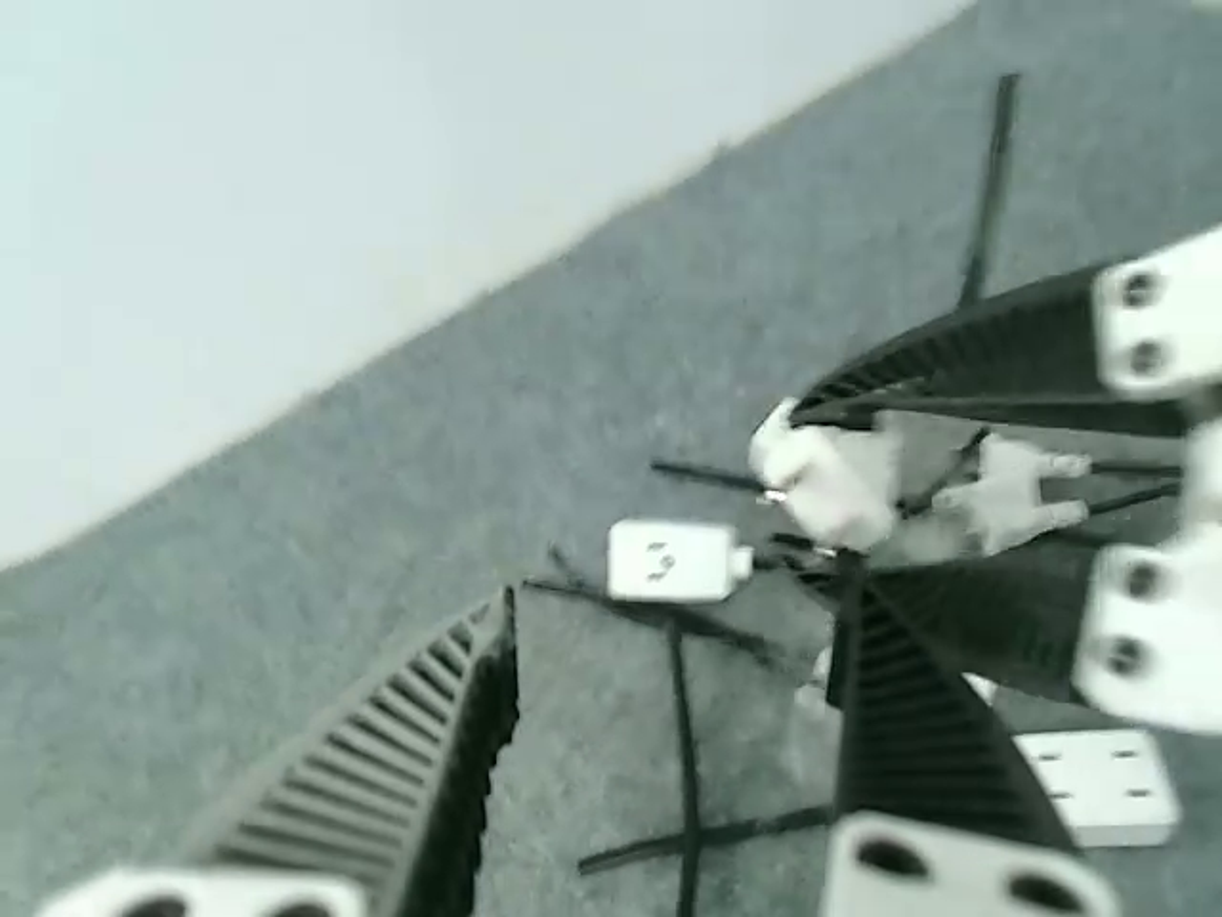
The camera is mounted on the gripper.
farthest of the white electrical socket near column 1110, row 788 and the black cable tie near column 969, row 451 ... the black cable tie
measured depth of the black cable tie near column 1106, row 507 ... 34.4 centimetres
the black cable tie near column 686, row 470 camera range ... 39.3 centimetres
